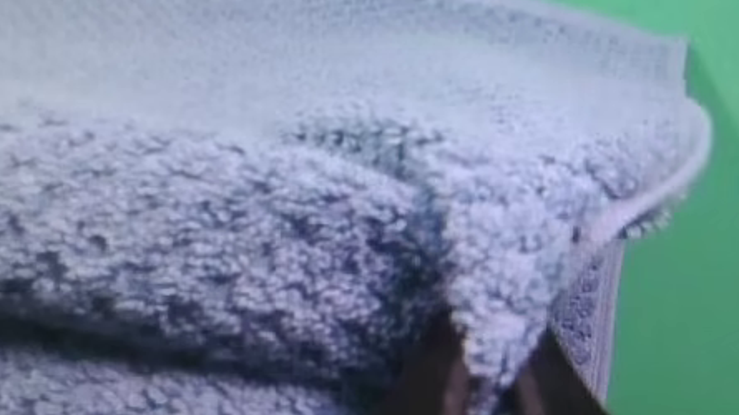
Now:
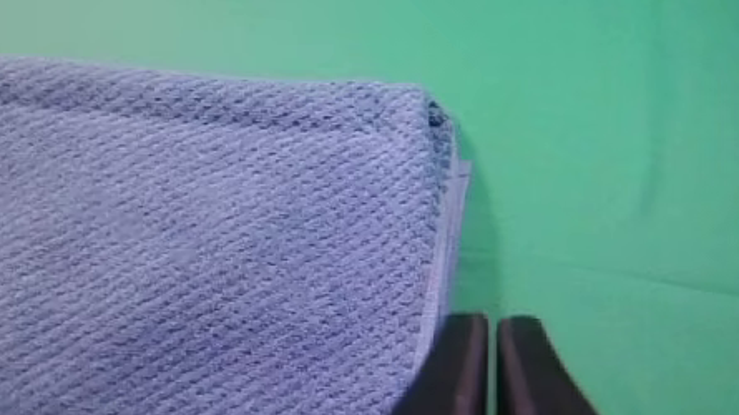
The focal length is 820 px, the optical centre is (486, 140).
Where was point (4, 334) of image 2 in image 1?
out of view
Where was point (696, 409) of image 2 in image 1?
out of view
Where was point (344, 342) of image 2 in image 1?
out of view
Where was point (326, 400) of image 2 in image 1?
out of view
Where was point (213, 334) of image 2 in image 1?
out of view
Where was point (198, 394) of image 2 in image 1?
out of view
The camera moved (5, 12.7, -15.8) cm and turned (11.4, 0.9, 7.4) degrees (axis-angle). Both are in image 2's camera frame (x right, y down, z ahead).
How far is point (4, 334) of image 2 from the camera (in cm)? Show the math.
In image 1: out of view, so can't triangulate
Depth ≈ 41.3 cm
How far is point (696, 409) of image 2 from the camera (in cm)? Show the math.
In image 1: out of view, so can't triangulate
Depth ≈ 41.6 cm
